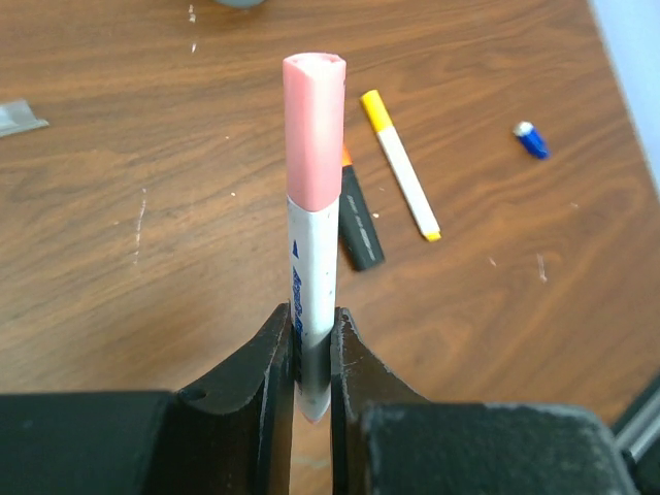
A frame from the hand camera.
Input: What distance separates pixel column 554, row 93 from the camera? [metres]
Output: 0.41 metres.
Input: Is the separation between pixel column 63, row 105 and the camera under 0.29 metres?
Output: yes
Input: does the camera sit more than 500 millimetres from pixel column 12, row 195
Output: no
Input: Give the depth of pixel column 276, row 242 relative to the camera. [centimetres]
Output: Estimated at 27 centimetres.
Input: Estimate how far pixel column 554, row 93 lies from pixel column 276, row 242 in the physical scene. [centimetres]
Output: About 34 centimetres apart.
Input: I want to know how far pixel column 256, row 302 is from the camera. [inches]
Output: Maybe 10 inches.
